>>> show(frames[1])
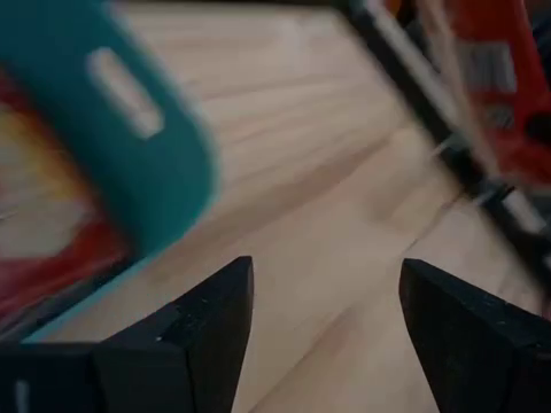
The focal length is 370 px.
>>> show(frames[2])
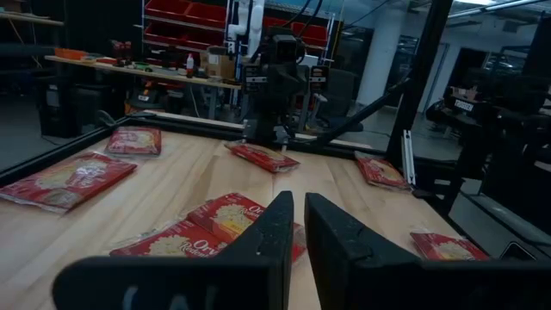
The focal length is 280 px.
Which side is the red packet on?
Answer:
left
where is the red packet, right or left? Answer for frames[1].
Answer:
left
